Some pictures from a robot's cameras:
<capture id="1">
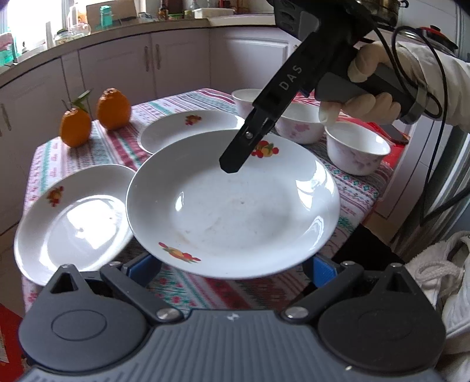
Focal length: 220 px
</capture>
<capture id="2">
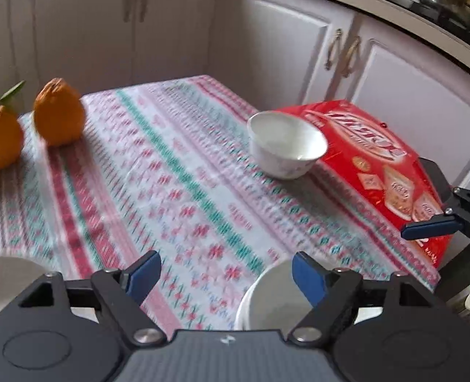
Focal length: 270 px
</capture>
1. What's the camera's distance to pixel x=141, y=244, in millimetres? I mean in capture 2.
256 mm.
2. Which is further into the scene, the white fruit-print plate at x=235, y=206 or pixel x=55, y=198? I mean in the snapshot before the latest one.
Pixel x=55, y=198.
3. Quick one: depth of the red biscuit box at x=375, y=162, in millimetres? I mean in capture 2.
484 mm.
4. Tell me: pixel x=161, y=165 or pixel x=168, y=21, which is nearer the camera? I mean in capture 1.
Pixel x=161, y=165.
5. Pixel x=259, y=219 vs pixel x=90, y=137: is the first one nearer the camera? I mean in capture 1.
Yes.
